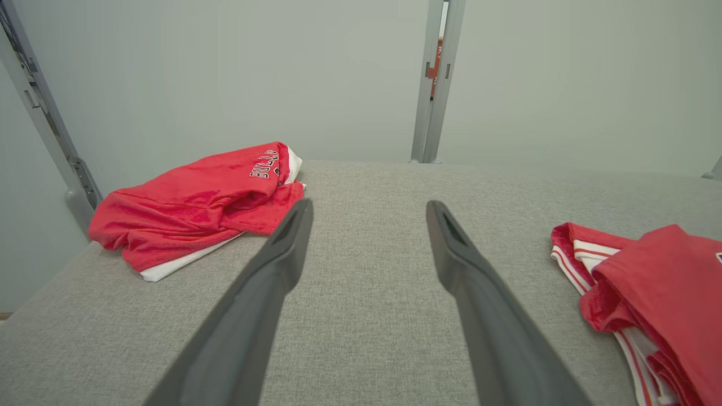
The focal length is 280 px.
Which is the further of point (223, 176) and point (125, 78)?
point (125, 78)

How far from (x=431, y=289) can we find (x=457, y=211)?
128 millimetres

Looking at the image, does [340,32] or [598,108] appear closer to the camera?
[340,32]

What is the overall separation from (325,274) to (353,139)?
566mm

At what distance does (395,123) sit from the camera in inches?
29.61

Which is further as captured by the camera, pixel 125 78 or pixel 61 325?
pixel 125 78

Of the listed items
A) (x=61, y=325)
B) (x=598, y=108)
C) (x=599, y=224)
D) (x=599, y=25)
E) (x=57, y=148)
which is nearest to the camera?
(x=61, y=325)

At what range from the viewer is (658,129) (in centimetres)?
77.0

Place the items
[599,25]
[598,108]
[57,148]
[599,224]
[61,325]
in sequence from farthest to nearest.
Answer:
[598,108] → [599,25] → [57,148] → [599,224] → [61,325]

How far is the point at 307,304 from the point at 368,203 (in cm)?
15.6

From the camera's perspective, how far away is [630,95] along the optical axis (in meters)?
0.719

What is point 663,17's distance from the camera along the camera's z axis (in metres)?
0.624

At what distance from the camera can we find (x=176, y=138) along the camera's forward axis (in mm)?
748

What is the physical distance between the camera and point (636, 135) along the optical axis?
776 mm

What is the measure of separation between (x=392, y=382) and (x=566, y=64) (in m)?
0.838

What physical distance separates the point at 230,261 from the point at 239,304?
0.736 feet

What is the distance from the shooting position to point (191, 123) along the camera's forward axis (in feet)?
2.400

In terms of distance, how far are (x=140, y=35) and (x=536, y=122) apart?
1.029 m

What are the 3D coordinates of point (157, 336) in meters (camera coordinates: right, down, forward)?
(-0.153, 0.108, 0.200)

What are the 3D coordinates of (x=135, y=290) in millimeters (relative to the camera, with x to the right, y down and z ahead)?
(-199, 85, 235)

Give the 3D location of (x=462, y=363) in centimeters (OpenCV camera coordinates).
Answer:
(7.1, 12.0, 19.0)

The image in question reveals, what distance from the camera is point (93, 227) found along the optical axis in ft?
0.875

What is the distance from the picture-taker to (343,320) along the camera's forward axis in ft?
0.704
